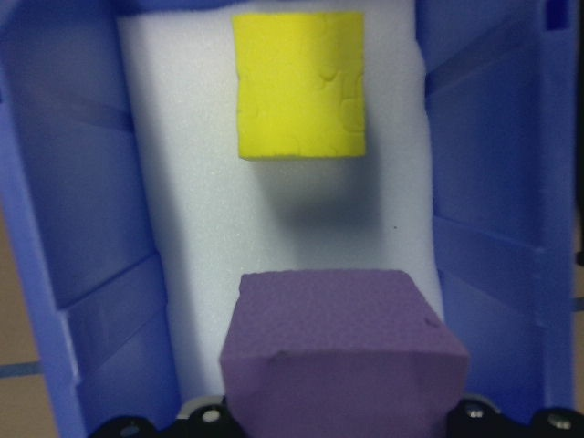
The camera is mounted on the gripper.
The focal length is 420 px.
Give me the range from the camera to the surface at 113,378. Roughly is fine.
0.17 m
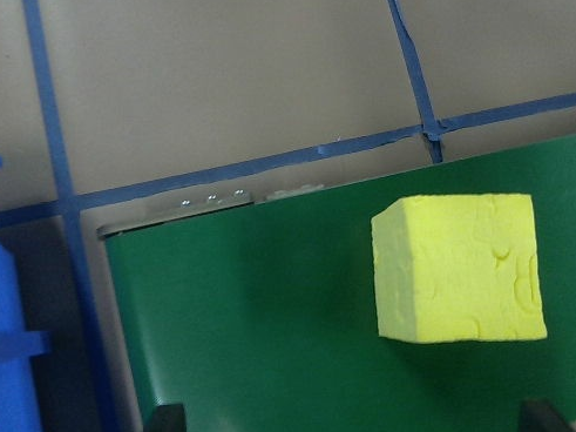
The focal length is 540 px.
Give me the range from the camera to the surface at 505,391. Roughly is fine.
0.27 m
